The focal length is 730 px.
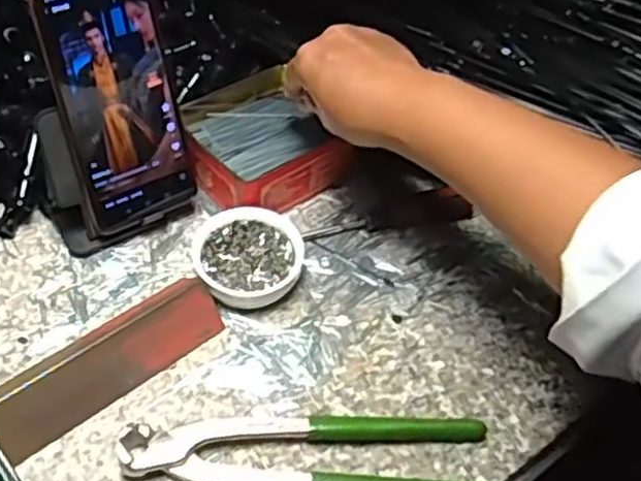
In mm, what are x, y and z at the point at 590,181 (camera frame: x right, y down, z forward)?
(125, -29, 351)

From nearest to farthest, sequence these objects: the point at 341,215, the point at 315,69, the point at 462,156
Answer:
the point at 462,156 → the point at 315,69 → the point at 341,215

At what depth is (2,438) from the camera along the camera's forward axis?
400 mm

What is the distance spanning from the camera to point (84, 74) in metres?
0.448

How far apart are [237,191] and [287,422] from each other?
16.4 centimetres

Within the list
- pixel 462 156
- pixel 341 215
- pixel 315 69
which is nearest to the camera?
pixel 462 156

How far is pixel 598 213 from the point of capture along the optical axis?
34.0cm

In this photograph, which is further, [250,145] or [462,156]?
[250,145]

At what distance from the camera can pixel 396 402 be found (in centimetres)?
45.4

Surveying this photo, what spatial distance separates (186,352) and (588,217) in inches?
9.76

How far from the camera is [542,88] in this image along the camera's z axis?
529mm

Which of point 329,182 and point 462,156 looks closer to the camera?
point 462,156

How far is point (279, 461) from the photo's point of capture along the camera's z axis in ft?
1.380

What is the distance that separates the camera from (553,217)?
0.354m

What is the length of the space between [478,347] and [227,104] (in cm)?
26.4

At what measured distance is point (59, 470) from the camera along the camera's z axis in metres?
0.406

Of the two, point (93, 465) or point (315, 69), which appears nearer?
point (93, 465)

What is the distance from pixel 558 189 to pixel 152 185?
272mm

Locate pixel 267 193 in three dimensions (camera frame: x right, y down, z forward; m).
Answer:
(-0.037, -0.033, 0.512)

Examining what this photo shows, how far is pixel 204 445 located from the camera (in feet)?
1.375

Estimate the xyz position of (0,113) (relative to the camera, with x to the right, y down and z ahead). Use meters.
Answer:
(-0.235, -0.093, 0.514)

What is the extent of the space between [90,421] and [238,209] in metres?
0.169
